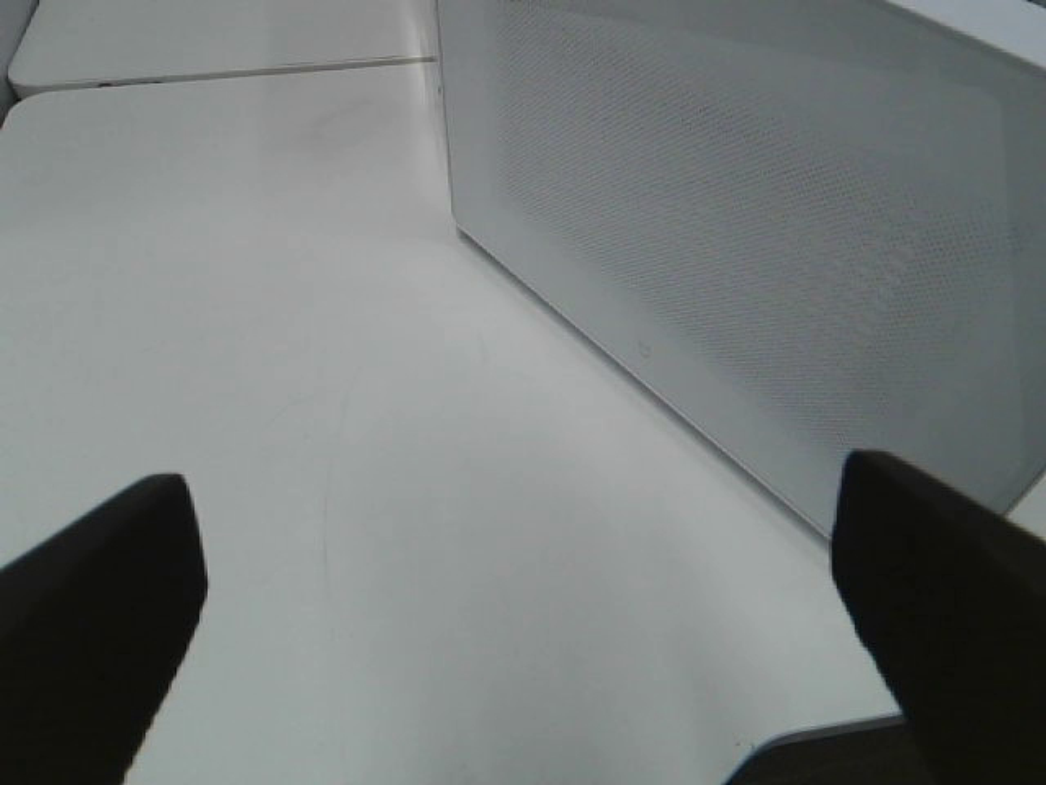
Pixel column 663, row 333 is 2.1 in above the table.
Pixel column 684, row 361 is 1.7 in above the table.
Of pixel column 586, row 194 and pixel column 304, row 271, pixel column 586, row 194 is higher.
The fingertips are 9.8 in off the table.
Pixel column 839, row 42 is 9.0 in above the table.
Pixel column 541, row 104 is 5.4 in above the table.
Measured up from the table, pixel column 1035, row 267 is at 7.5 in.
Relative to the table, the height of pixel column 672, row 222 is 4.8 in.
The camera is 14.2 in above the table.
